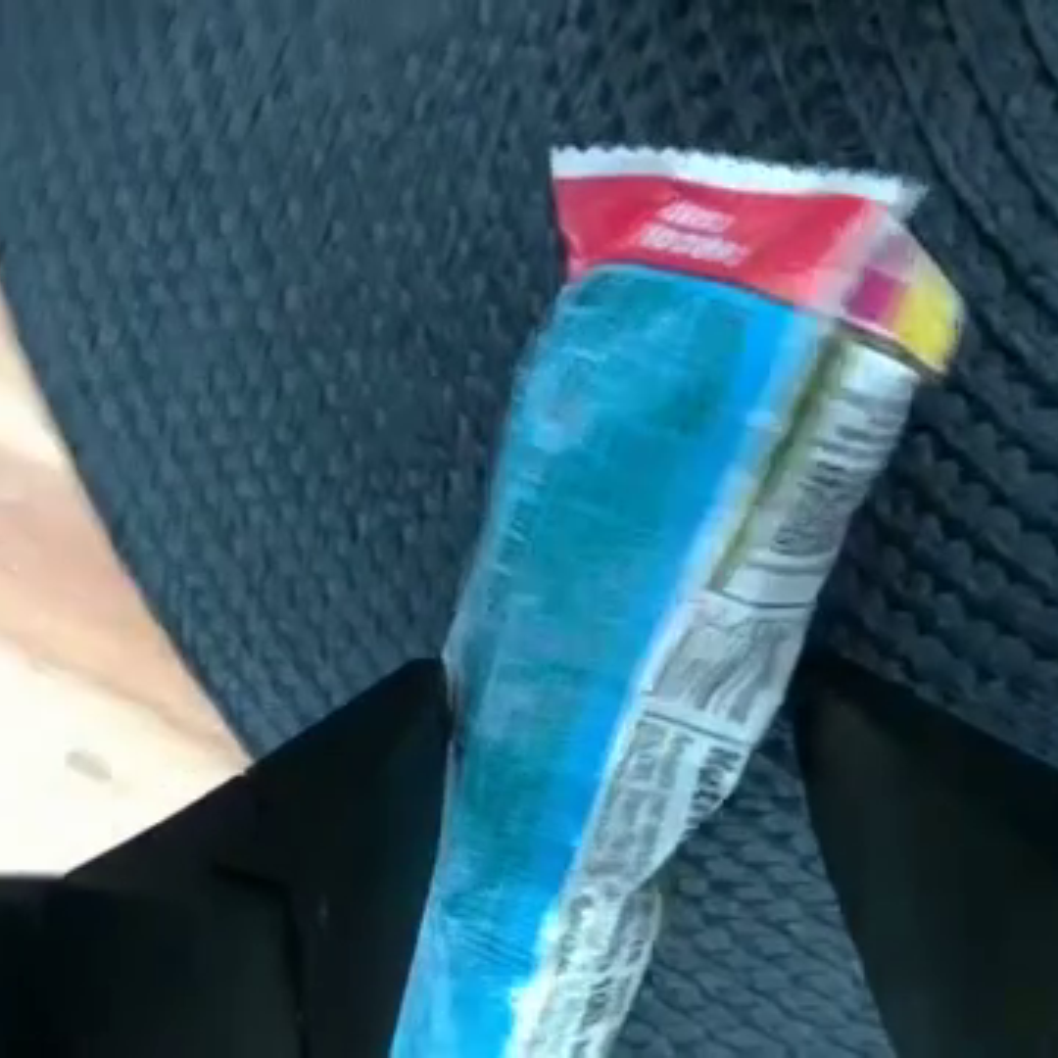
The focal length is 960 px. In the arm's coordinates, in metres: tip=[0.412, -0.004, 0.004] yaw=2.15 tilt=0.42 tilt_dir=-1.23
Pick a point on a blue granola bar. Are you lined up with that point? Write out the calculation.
Blue granola bar: at (668, 559)
Going straight down, the gripper lands at: (630, 704)
Error right in the image ≈ 0.007 m
Error up in the image ≈ 0.020 m
Image right, in the arm's axes = (cos(yaw), sin(yaw)) = (cos(2.15), sin(2.15)) = (-0.547, 0.837)
Image up, in the arm's axes = (-sin(yaw), cos(yaw)) = (-0.837, -0.547)
Move = error right * image right + error up * image up = 0.007 * (-0.547, 0.837) + 0.020 * (-0.837, -0.547) = (-0.021, -0.005) m
New position = tip + move = (0.412, -0.004) + (-0.021, -0.005) = (0.391, -0.009) m
Distance to move = sqrt((-0.021)^2 + (-0.005)^2) = 0.022 m
Lined up (within 0.02 m)? 0.022 >= 0.02, so no
